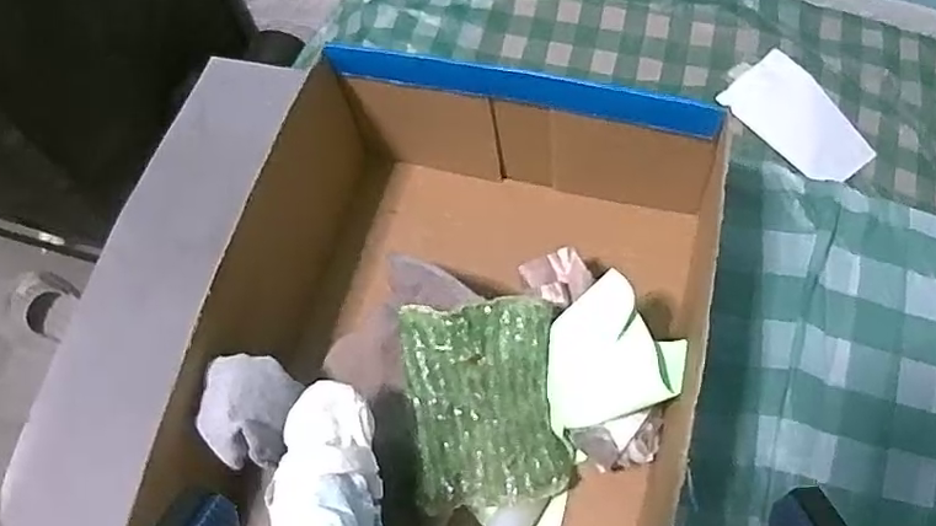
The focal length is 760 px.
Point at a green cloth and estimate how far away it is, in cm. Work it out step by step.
Position in the image: (486, 449)
Edges: (476, 304), (498, 506)
Size in pixels = √((498 - 476)² + (506 - 304)²) = 203 px
Real size ≈ 10.6 cm
Depth = focal length × real size / size in pixels = 760 × 10.6 / 203 = 39.7 cm
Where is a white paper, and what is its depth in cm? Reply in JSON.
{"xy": [773, 94], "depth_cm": 87.7}
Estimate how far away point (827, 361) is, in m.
0.416
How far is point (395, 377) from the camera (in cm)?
38.2
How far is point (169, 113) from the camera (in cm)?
110.1
